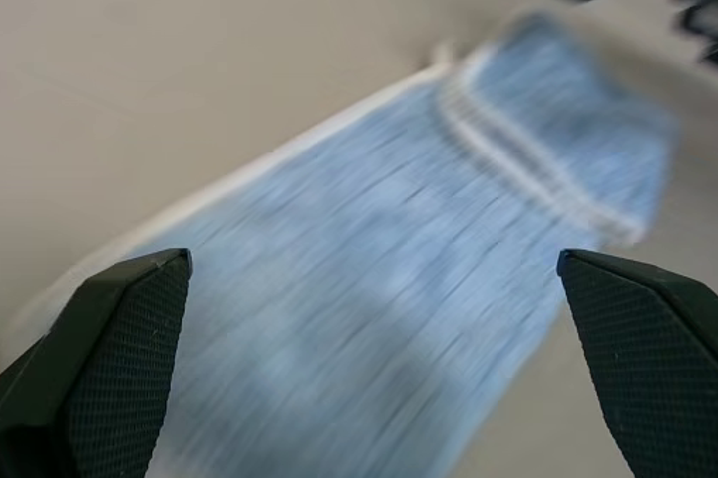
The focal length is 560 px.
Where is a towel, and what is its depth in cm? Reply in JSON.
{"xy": [402, 347], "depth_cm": 16.7}
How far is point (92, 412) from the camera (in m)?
0.065
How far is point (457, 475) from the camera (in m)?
0.146
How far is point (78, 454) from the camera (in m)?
0.061
